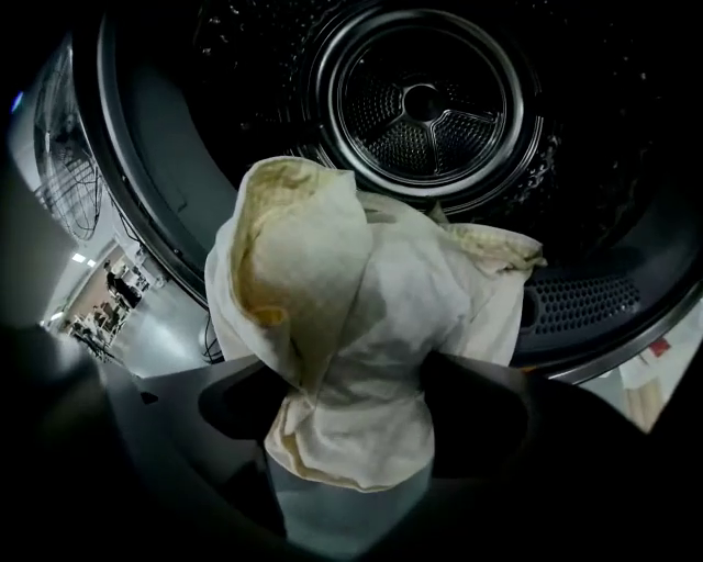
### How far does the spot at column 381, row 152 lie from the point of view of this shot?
0.376 m

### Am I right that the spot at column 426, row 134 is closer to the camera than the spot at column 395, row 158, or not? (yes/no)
Yes

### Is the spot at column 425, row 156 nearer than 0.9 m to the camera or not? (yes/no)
Yes

